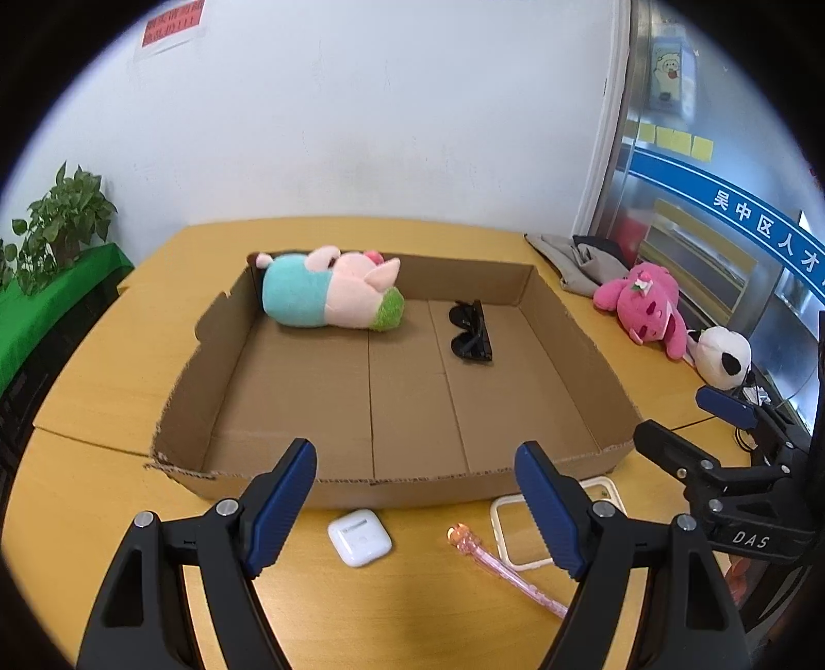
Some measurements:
In reality, the plush seen at x=325, y=287 is 102mm wide.
From the lens, the box seen at x=408, y=424 is about 331mm away.
The distance from the box seen at x=408, y=424 to the plush seen at x=325, y=287 is 192mm.
